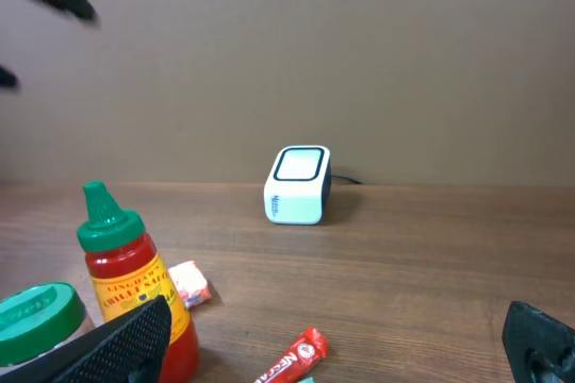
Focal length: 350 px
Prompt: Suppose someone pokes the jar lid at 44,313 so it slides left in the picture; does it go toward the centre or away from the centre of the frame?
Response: Away from the centre.

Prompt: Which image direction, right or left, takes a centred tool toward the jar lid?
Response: Left.

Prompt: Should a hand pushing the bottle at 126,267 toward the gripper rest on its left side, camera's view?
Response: Yes.

